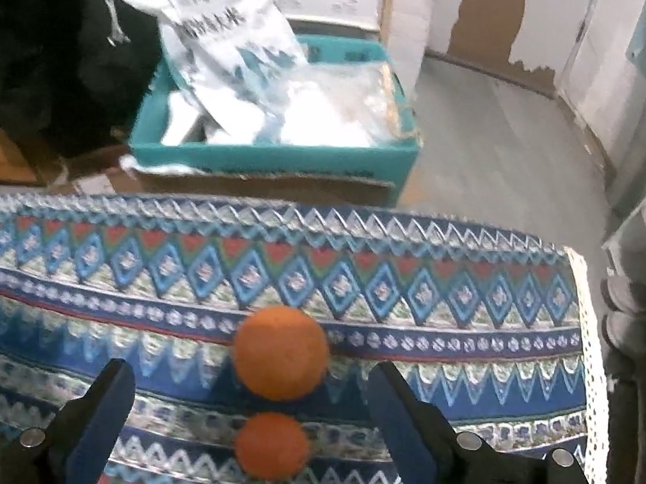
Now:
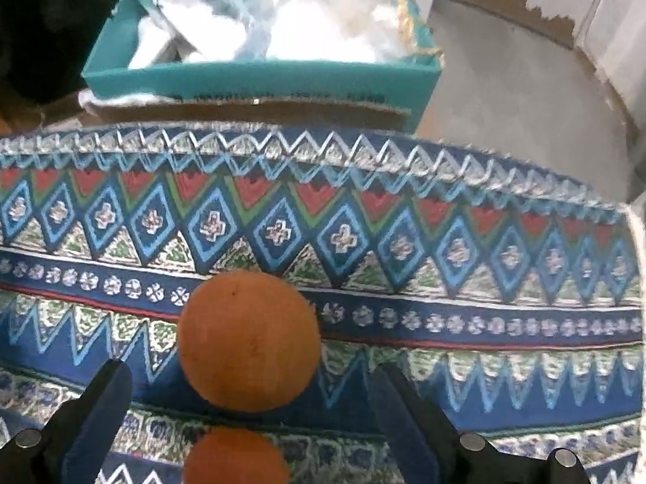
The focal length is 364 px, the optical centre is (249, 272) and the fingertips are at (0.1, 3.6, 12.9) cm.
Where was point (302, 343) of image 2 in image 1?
[315, 358]
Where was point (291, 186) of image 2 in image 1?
[305, 249]
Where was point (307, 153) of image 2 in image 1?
[317, 225]
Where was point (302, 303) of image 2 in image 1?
[317, 330]
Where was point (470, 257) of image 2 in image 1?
[433, 296]
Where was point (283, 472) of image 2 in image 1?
[303, 449]
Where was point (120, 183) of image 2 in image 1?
[179, 242]
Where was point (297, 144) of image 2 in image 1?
[310, 219]
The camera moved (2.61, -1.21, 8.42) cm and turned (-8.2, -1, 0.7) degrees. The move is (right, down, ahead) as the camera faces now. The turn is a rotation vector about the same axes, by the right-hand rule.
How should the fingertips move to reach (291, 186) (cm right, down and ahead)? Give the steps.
Match in image 1: (305, 249)
Lens distortion: small
Corrected for the turn = (305, 249) rotated by (8.2, 1, -0.7) degrees = (312, 195)
Shift in x = 312 - 291 = 21 px
Pixels from centre = 312 - 249 = 63 px
Depth = (focal length * move right - pixels from centre * move ahead) / shift = (364 * 2.61 - 63 * 8.42) / 21 = (950.04 - 530.46) / 21 = 419.58 / 21 = 20.0 cm
Right of the camera = (x - centre x) * depth / focal length = (291 - 249) * 20.0 / 364 = 2.3 cm
Down from the camera = (y - centre y) * depth / focal length = (186 - 272) * 20.0 / 364 = -4.7 cm
Offset = (right, down, depth) - fingertips = (2.3, -4.7, 20.0) - (0.1, 3.6, 12.9) = (2.2, -8.3, 7.1) cm
Between the fingers? no
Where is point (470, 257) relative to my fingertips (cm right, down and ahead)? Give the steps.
Match in image 1: (433, 296)
Lens distortion: too large to triangulate
Depth ~ 18.6 cm
Right of the camera ~ 13.1 cm
Down from the camera ~ -0.8 cm
Offset = (right, down, depth) - fingertips = (13.1, -0.8, 18.6) - (0.1, 3.6, 12.9) = (13.0, -4.4, 5.7) cm
Between the fingers? no
